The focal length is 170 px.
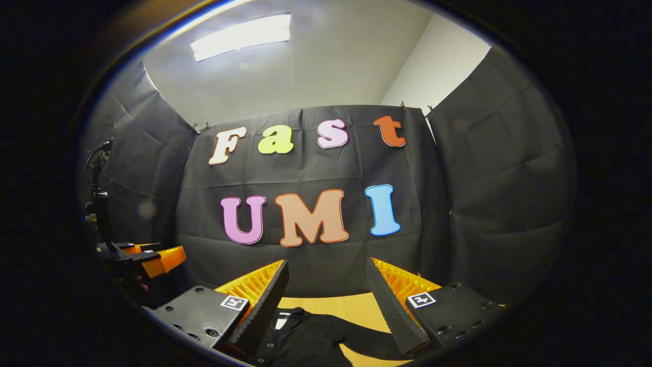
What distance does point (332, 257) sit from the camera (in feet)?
2.501

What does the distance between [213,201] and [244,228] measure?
0.289 meters

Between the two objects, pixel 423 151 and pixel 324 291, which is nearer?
pixel 324 291

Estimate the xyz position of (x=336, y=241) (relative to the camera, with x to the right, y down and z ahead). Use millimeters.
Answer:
(69, 231, 786)

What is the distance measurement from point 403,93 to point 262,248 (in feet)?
7.455

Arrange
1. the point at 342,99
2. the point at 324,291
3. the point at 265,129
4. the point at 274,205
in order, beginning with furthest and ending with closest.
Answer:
the point at 342,99
the point at 265,129
the point at 274,205
the point at 324,291

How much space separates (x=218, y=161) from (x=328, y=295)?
1.105 meters

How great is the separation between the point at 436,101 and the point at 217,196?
6.305ft

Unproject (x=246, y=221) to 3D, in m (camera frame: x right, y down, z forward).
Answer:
(-0.405, 0.135, 0.823)

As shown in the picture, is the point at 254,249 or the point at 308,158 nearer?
the point at 254,249

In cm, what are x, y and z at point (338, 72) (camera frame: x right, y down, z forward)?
(20.5, -181.6, 153.3)

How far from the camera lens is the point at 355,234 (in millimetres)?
797

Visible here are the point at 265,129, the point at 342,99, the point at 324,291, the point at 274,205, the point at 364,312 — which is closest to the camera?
the point at 364,312

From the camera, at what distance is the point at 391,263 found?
0.745m

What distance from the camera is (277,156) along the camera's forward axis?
3.094ft

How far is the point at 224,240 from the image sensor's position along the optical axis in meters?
0.784

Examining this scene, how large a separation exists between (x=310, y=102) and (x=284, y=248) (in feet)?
7.457

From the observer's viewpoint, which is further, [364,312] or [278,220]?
[278,220]

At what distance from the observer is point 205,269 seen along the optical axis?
28.04 inches

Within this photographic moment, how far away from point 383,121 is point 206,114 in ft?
8.365

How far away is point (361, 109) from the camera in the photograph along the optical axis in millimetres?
1055

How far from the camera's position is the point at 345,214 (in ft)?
2.717

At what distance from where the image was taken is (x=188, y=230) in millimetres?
789
